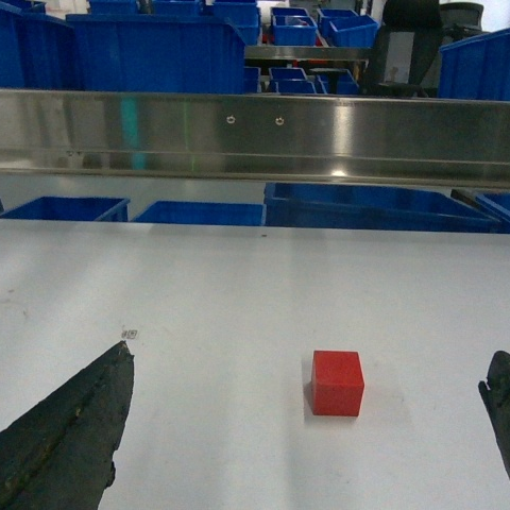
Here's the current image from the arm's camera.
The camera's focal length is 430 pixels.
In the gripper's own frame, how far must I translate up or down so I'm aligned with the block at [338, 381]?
Down 161mm

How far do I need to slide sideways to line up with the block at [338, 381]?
Right 38mm

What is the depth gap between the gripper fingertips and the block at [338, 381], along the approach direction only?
~152mm

